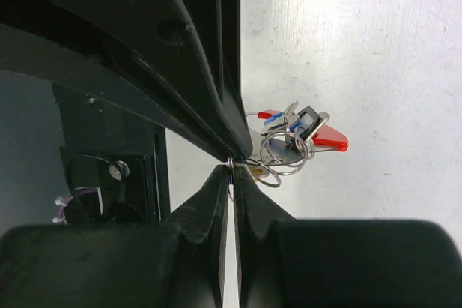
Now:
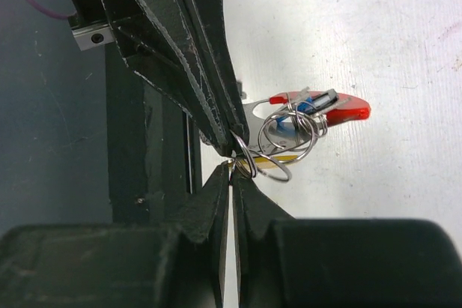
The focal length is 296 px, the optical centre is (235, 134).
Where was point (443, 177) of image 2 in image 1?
[401, 93]
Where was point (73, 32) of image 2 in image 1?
moved
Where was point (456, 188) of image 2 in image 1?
[409, 104]
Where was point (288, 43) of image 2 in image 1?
out of view
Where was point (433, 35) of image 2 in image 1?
out of view
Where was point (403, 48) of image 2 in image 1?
out of view
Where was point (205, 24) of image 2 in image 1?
moved
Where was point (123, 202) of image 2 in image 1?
[71, 101]
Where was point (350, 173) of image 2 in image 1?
[317, 83]
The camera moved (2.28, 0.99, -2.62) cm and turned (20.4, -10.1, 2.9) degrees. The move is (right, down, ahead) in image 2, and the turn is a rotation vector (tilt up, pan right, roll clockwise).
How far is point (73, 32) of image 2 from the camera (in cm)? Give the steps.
Match in image 1: it moved, so can't triangulate
Estimated depth ≈ 14.4 cm
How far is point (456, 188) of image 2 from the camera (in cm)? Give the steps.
Match in image 1: (409, 104)
Lens distortion: small
Without the rotation = (409, 104) rotated by (-20.4, 10.1, -2.9) degrees = (495, 203)
Parallax in x = 495 − 456 = 39 px
Pixels from centre = 495 − 235 = 260 px
Depth = (focal length × move right − pixels from centre × move ahead) / parallax = (296 × 2.28 − 260 × (-2.62)) / 39 = (674.88 − (-681.2)) / 39 = 1356.08 / 39 = 34.8 cm
